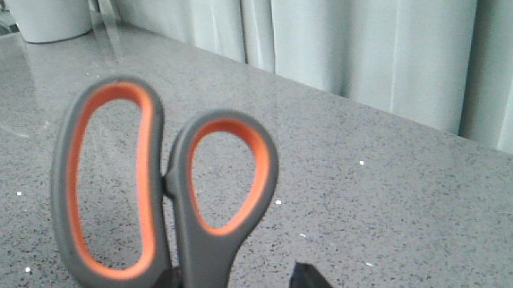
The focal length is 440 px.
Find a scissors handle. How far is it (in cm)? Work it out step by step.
Position in the image: (122, 286)
Edge pixels: (51, 197), (162, 192)
Size in the image = √((162 − 51)² + (197 − 192)²) = 111 px
Real size ≈ 2.9 cm
Distance from the camera = focal length × real size ÷ size in the image = 440 × 2.9 ÷ 111 = 11.5 cm
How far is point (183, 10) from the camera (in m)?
0.752
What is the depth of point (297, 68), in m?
0.584
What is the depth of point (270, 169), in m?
0.132
